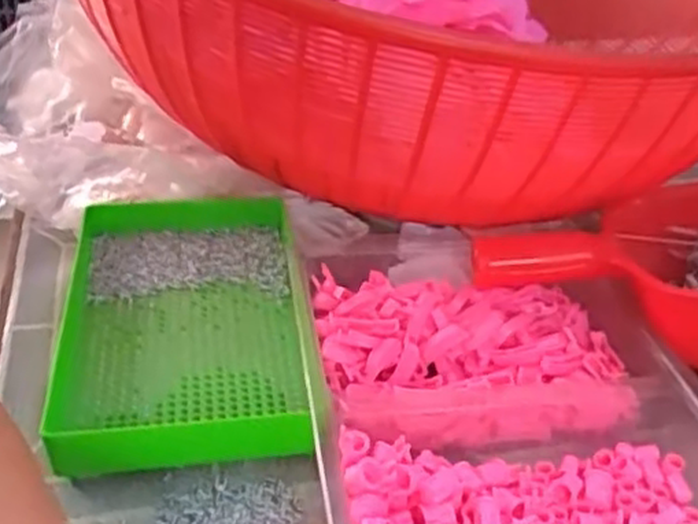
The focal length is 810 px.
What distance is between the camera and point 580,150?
472 mm

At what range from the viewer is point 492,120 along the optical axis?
1.432 ft

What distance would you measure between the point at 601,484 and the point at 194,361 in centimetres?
24.7

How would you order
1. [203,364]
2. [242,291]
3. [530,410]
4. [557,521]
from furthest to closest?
[242,291], [203,364], [530,410], [557,521]

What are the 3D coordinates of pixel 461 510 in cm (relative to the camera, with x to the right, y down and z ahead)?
(5.6, 12.4, 40.0)

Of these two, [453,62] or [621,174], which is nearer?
[453,62]

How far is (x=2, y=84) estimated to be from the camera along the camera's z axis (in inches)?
27.33

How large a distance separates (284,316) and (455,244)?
0.141m

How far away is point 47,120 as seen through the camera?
30.76 inches

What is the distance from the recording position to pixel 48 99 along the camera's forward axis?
76.4 centimetres

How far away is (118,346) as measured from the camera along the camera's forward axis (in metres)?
0.513

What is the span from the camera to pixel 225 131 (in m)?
0.545

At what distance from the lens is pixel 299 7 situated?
1.312 feet

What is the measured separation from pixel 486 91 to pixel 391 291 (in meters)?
0.155

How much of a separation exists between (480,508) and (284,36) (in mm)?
262

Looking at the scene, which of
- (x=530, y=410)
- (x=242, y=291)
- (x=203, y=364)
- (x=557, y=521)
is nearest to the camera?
(x=557, y=521)

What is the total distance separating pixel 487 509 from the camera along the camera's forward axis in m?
0.393

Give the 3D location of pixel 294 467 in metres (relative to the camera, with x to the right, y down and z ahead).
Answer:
(-0.030, 0.113, 0.443)

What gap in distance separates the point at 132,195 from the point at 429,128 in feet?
0.877

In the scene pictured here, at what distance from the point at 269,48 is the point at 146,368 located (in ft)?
0.675

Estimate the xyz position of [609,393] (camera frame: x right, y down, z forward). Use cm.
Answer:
(14.7, 7.4, 45.4)

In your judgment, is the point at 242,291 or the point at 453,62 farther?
the point at 242,291

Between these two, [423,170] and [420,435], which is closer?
[420,435]
